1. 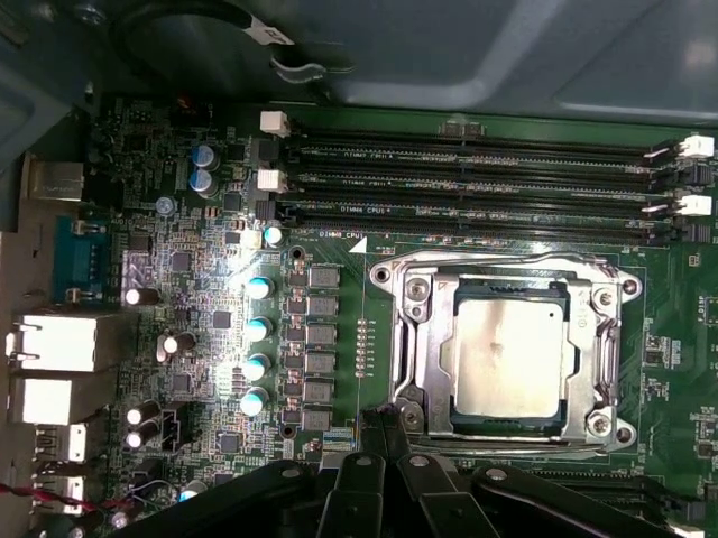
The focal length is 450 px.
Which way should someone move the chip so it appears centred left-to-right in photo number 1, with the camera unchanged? right
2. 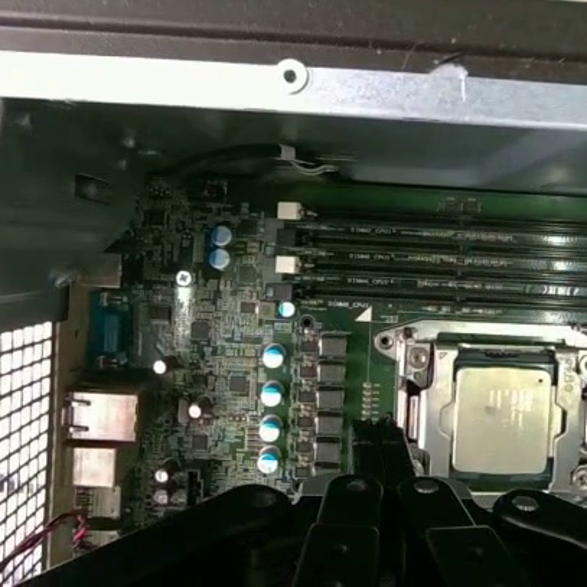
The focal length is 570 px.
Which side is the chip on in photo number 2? right
